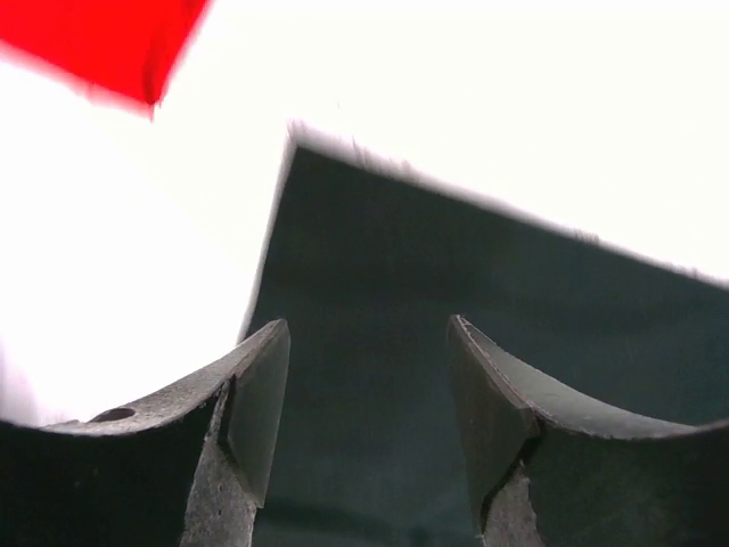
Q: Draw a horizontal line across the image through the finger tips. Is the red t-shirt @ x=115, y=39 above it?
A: yes
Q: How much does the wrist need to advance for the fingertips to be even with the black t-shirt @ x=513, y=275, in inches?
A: roughly 2.6 in
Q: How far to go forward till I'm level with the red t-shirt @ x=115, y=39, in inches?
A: roughly 2.6 in
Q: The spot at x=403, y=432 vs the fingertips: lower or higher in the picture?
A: lower
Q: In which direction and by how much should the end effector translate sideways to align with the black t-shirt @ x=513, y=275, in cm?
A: right 7.5 cm
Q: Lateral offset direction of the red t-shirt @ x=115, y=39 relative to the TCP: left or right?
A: left
